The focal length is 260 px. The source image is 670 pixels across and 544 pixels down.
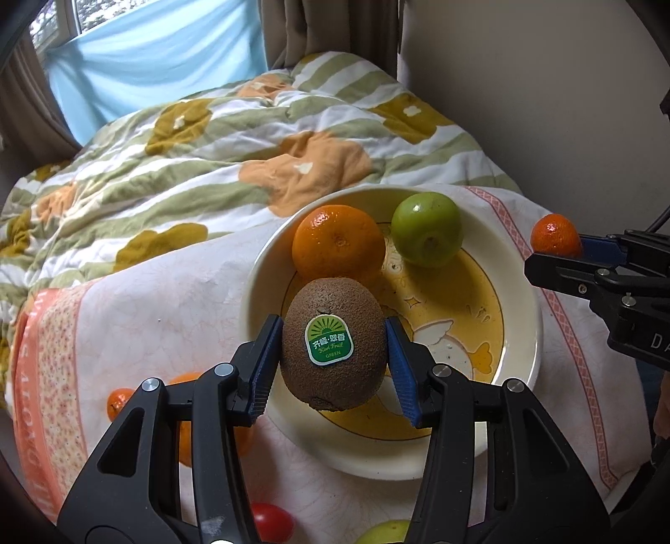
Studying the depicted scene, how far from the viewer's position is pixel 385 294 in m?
0.175

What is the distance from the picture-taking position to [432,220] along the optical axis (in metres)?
0.155

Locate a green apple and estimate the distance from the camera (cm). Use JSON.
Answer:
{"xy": [426, 229], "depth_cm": 15.6}

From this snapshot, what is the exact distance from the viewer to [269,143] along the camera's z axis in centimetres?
56.3

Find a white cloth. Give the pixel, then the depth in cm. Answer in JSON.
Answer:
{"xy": [176, 301], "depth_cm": 17.7}

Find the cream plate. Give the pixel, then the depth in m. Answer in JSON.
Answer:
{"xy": [504, 279], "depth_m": 0.164}

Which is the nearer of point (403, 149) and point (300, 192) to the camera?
point (300, 192)

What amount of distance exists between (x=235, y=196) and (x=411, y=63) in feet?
3.319

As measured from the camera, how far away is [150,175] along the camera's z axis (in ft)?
1.687

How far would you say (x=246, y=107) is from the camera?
58.1 cm

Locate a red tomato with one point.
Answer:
(272, 521)

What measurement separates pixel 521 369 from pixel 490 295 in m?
0.064

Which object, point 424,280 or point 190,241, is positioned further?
point 190,241

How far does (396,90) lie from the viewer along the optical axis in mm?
685

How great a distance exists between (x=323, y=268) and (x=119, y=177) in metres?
0.772

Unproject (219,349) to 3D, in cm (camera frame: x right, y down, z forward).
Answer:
(-8.0, 6.6, 15.9)

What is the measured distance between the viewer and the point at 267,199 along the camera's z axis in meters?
0.481

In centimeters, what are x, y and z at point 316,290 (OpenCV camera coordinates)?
(-0.8, 1.5, 11.1)

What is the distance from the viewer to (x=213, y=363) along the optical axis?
0.153 meters

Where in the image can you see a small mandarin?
[117, 404]

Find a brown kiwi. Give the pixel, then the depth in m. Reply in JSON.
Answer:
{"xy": [333, 349], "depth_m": 0.091}

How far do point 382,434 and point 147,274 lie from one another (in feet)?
0.767

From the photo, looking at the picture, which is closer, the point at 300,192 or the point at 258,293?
the point at 258,293
